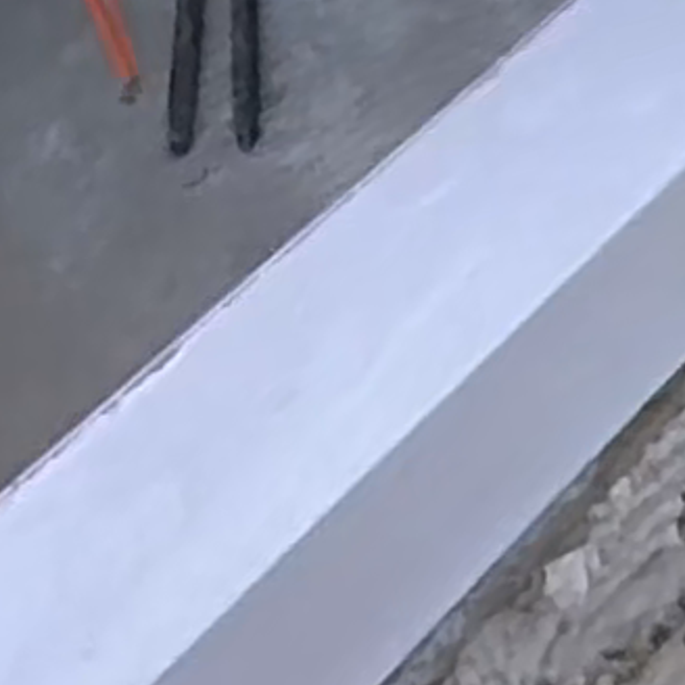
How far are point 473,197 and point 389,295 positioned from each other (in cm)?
4.6

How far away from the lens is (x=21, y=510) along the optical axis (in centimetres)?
42.5

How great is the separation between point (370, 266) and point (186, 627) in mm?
120

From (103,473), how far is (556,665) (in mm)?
420

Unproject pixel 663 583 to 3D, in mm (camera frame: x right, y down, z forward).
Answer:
(193, 145, 832)

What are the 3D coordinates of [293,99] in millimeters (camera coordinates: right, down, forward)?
(-26, -130, 744)

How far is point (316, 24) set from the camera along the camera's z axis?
2.515 feet

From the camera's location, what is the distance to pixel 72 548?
418 millimetres

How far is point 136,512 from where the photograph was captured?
41.9cm

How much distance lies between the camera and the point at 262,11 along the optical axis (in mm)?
772

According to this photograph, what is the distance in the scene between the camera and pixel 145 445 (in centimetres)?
42.8

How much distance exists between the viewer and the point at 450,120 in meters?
0.472

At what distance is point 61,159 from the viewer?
74.6 centimetres

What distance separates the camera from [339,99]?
74.5cm

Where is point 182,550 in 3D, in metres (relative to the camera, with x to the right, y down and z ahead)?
(-0.045, 0.059, 0.414)
